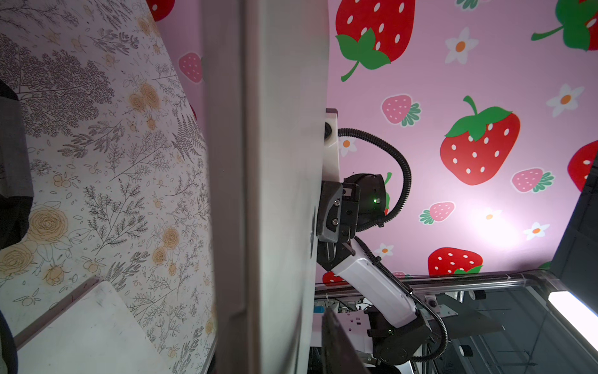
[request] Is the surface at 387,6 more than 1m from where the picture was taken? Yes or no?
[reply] no
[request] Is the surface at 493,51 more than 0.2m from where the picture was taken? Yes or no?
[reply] yes
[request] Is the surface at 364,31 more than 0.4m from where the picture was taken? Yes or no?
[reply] yes
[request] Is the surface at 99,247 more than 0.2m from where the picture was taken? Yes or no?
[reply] yes
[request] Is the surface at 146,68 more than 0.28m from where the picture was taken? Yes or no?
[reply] yes
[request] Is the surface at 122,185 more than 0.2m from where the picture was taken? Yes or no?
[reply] yes
